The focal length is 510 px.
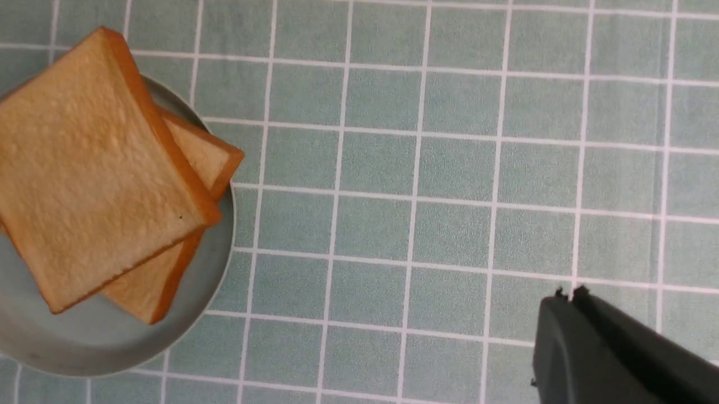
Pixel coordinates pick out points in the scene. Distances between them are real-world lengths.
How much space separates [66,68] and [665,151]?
33.5 centimetres

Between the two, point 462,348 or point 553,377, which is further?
point 462,348

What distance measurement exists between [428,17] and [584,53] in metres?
0.10

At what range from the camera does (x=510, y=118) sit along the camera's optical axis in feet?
1.01

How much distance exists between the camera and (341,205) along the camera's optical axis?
312 millimetres

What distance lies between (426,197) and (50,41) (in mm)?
263

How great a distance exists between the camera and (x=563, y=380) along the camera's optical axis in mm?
83

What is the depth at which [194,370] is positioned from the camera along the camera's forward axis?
314 millimetres

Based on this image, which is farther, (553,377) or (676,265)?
(676,265)

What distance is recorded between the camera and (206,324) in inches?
12.40

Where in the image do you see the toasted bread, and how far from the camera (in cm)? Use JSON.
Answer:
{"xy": [95, 169], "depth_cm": 27.4}

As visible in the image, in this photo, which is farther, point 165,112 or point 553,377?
point 165,112

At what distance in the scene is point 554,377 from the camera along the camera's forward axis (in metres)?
0.09

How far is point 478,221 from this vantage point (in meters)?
0.30

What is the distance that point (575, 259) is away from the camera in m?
0.30

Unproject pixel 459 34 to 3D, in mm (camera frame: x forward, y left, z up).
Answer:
(311, -54, 108)

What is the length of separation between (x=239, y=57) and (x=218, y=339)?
176 millimetres

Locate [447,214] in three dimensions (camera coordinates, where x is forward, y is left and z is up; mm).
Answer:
(307, -47, -2)

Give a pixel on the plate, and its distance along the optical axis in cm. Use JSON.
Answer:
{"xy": [214, 269], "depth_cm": 30.9}
